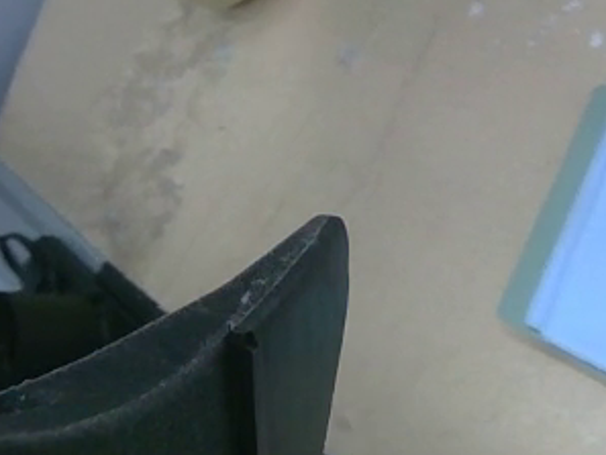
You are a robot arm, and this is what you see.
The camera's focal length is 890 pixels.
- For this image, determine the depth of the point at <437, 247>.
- It's roughly 411mm from the lens.
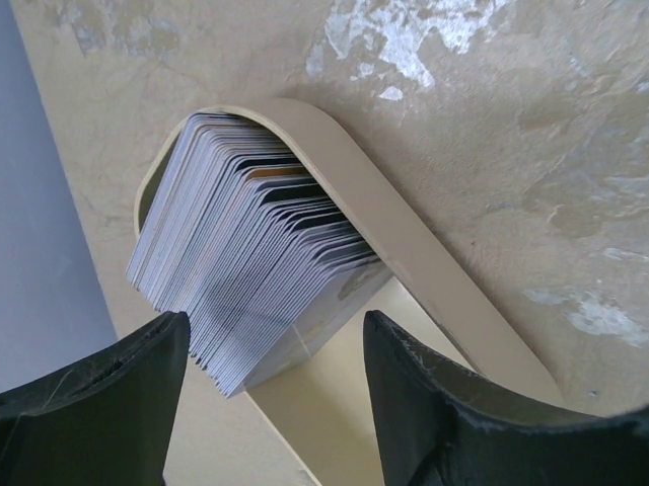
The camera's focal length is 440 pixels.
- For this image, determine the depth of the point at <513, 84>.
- It's roughly 139mm from the lens.
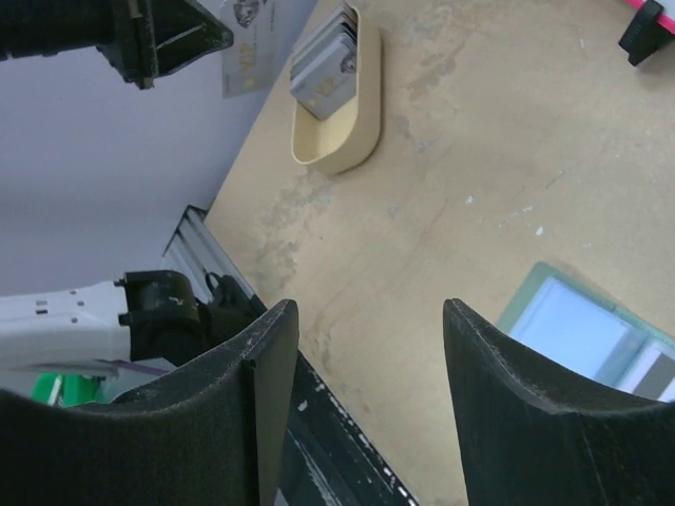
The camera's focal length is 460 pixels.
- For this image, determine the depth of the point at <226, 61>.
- It's roughly 392mm from the lens.
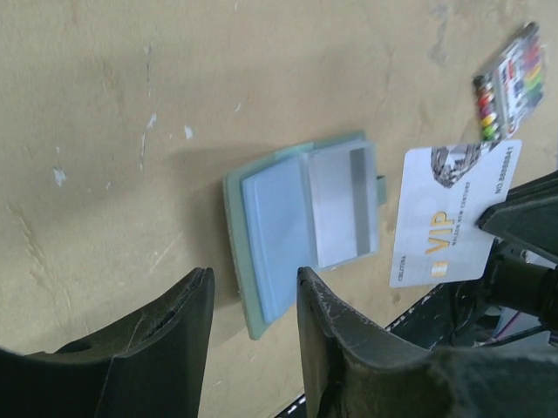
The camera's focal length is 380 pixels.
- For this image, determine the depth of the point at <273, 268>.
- It's roughly 235mm from the lens.
